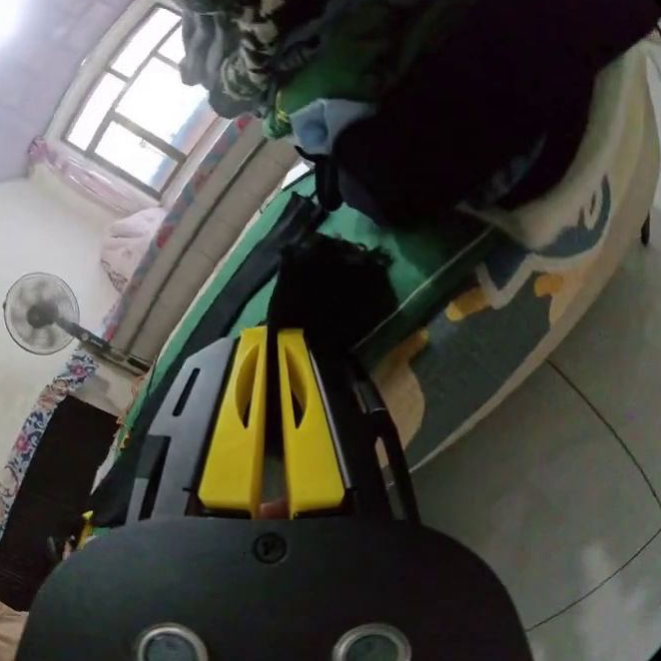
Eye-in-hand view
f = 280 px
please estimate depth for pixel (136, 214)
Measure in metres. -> 2.41 metres
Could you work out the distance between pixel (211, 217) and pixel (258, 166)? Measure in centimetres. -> 41 centimetres
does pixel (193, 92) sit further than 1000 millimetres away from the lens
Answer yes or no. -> yes
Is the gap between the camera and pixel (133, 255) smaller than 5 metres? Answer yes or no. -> yes
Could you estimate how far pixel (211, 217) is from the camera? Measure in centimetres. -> 149 centimetres
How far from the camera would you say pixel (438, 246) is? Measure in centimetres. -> 27 centimetres
